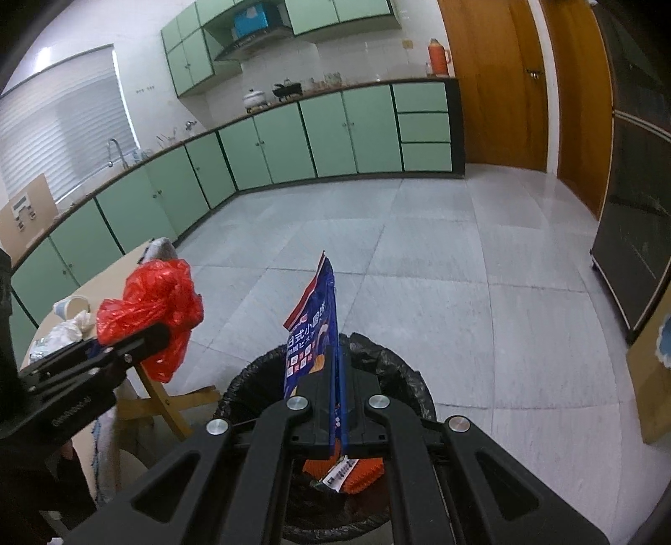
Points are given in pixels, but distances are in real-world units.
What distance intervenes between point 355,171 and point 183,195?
148.2 centimetres

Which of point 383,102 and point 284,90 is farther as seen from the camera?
point 284,90

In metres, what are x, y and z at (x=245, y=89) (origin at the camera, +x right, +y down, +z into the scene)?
(-1.008, -2.181, 2.122)

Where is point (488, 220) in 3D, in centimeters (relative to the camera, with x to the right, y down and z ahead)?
(82.3, -35.1, 118.3)

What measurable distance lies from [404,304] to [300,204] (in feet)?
4.064

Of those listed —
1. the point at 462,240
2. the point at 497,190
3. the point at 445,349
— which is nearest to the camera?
the point at 445,349

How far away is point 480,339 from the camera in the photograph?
70.0cm

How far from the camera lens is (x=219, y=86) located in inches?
84.22

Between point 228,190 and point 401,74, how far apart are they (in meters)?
2.028

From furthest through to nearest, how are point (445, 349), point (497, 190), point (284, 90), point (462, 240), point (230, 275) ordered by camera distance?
point (284, 90) > point (497, 190) > point (230, 275) > point (462, 240) > point (445, 349)

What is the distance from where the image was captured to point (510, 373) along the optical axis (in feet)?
1.921

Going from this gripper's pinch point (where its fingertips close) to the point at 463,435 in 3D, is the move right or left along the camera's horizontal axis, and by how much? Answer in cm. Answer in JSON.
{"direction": "right", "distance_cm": 3.5}

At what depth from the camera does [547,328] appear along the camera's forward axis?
0.646 metres

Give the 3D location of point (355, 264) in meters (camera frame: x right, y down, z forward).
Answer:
(0.086, -0.091, 1.118)

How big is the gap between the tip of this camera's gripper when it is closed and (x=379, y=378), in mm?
280

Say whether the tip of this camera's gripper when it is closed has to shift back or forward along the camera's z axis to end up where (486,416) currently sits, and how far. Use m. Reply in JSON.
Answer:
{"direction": "forward", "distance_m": 0.391}

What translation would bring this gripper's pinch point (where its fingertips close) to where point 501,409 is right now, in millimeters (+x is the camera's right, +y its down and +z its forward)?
(436, 291, 389)

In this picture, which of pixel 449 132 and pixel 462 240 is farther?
pixel 449 132

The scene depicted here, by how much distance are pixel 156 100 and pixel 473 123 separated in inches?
125.54

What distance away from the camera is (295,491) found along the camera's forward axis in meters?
0.356

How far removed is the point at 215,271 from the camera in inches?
53.32

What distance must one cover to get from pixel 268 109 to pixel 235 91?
0.996 m

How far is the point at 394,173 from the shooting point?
1.848 m

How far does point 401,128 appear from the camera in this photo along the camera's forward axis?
1575 millimetres

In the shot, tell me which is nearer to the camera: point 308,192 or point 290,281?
point 290,281

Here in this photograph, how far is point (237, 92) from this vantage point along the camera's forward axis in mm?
2153

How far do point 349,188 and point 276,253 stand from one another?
0.892 m
